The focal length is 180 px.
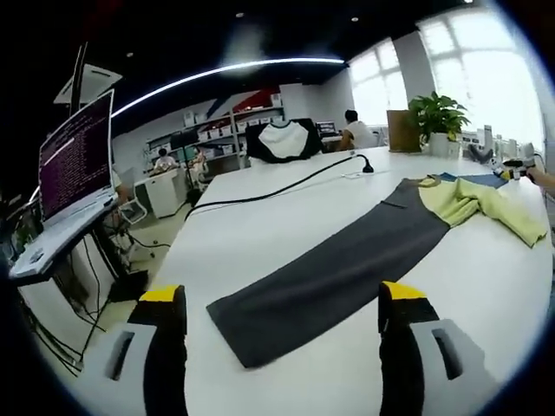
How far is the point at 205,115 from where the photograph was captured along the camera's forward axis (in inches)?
172.93

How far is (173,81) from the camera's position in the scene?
100.90 inches

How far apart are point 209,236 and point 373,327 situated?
284mm

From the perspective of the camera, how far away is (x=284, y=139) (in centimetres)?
107.9

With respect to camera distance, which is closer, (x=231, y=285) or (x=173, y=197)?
(x=231, y=285)

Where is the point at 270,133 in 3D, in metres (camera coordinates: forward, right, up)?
(1.078, -0.081, 0.456)

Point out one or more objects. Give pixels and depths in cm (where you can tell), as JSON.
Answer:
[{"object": "black cable", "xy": [279, 191]}, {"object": "white table", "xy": [260, 224], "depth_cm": 31.5}, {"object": "dark grey sleeve", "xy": [334, 273], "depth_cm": 17.6}]

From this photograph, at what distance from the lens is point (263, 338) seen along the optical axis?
0.383ft

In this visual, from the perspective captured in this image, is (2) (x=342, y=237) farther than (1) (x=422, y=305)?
Yes

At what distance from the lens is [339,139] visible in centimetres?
291.2

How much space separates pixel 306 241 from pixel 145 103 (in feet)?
18.358

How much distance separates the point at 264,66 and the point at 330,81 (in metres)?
1.938

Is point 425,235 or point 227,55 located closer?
point 425,235

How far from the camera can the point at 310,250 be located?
0.731ft

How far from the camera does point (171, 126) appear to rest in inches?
166.26

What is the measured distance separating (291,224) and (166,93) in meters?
5.197

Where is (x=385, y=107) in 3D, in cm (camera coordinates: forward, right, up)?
(275.7, 196.5, 191.6)

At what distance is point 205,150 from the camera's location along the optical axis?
4.569 meters
